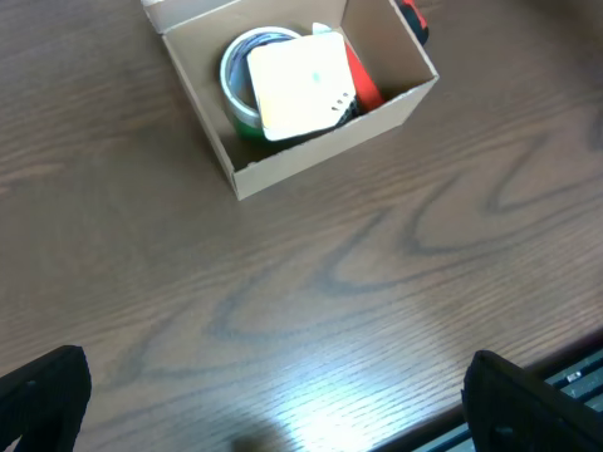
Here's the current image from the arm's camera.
the box at (197, 24) left or right of hand	Left
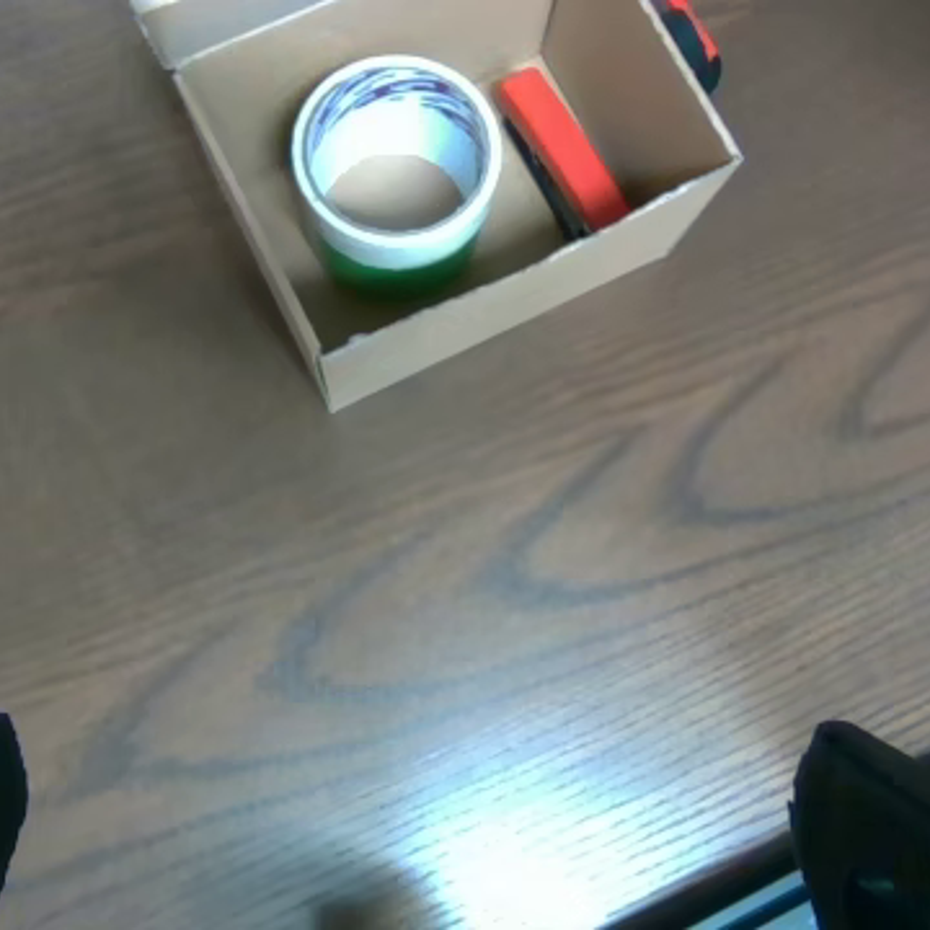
the box at (246, 50) left or right of hand	Left
